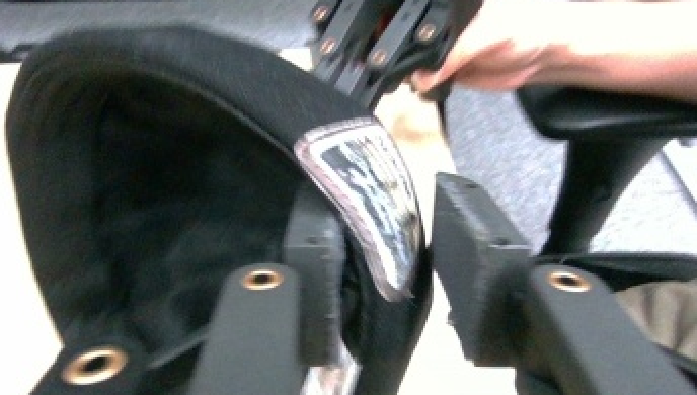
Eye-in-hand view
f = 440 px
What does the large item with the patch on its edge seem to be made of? It seems to be made of soft fabric.
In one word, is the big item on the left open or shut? Open
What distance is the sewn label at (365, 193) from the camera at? 9 cm.
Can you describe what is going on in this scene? Dark gripper jaws with brass-coloured fasteners are around the edge of a black fabric item with a pale, patterned label on it. Another dark jointed device is near the top, with a person's hand and forearm beside it. A pale surface lies underneath, and a black armrest and grey floor are visible on the right.
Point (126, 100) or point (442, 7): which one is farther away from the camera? Point (442, 7).
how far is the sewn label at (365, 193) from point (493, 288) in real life 3 cm.
